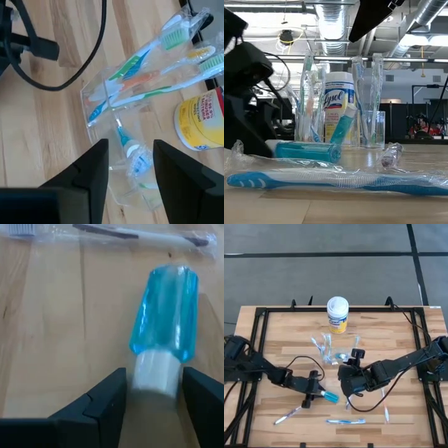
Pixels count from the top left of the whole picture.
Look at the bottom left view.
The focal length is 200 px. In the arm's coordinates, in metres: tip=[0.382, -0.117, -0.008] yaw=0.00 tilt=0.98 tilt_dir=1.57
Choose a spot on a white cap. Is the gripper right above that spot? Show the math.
White cap: pixel (155, 370)
Going straight down, the gripper lands at: (156, 373)
Error right in the image ≈ -0.002 m
Error up in the image ≈ -0.007 m
Image right, in the arm's axes = (cos(yaw), sin(yaw)) = (cos(0.00), sin(0.00)) = (1.000, 0.000)
Image up, in the arm's axes = (-sin(yaw), cos(yaw)) = (0.000, 1.000)
Move = error right × image right + error up × image up = -0.002 × (1.000, 0.000) + (-0.007) × (0.000, 1.000) = (-0.002, -0.007) m
Target = tip + move = (0.382, -0.117) + (-0.002, -0.007) = (0.380, -0.124) m
Distance to move = √((-0.002)² + (-0.007)²) = 0.007 m
Lined up (within 0.02 m)? 0.007 < 0.02, so yes
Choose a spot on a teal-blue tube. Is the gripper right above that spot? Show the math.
Teal-blue tube: pixel (165, 311)
Going straight down, the gripper lands at: (156, 373)
Error right in the image ≈ 0.005 m
Error up in the image ≈ 0.028 m
Image right, in the arm's axes = (cos(yaw), sin(yaw)) = (cos(0.00), sin(0.00)) = (1.000, 0.000)
Image up, in the arm's axes = (-sin(yaw), cos(yaw)) = (0.000, 1.000)
Move = error right × image right + error up × image up = 0.005 × (1.000, 0.000) + 0.028 × (0.000, 1.000) = (0.005, 0.028) m
Target = tip + move = (0.382, -0.117) + (0.005, 0.028) = (0.387, -0.089) m
Distance to move = √(0.005² + 0.028²) = 0.028 m
Lined up (within 0.02 m)? 0.028 ≥ 0.02, so no
